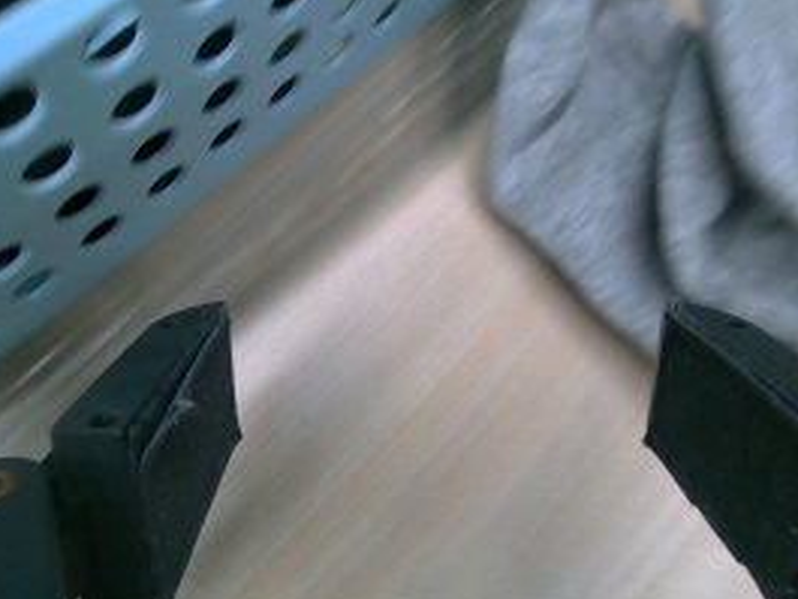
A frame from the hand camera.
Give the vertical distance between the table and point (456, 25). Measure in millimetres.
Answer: 0
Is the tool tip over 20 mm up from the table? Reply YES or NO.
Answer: YES
